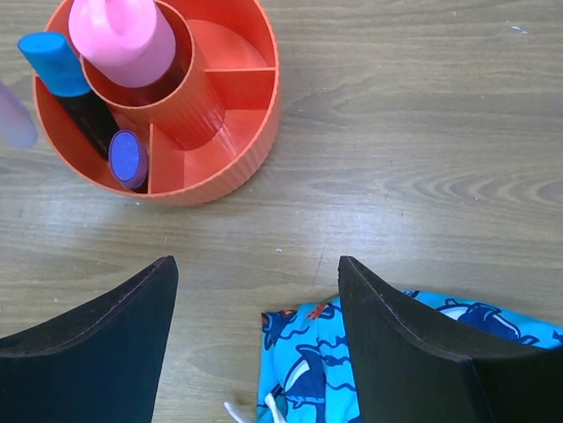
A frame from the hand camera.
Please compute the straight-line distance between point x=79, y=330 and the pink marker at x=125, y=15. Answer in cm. About 14.8 cm.
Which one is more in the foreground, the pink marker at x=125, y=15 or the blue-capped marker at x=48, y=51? The pink marker.
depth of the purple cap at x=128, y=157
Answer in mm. About 196 mm.
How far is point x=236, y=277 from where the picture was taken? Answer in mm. About 319 mm.
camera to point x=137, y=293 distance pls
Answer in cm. About 10.7 cm.
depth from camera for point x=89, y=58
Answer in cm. About 18.2 cm.
